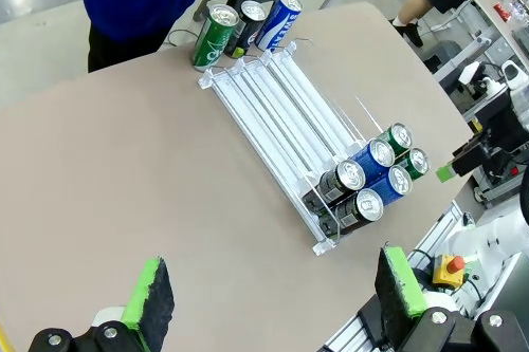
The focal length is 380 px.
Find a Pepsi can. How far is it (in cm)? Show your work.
Pixel: (376, 158)
Opposite edges: (365, 146), (384, 173)
Span in the image = √((384 - 365)² + (173 - 146)²) = 33 px
Physical span ≈ 5.4 cm
Distance from the camera = focal length · physical span / span in the image = 380 · 5.4 / 33 = 62.2 cm
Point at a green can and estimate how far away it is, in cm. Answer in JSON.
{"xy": [416, 161], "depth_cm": 62.3}
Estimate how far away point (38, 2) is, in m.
1.665
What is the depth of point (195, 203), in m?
0.592
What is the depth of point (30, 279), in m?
0.448
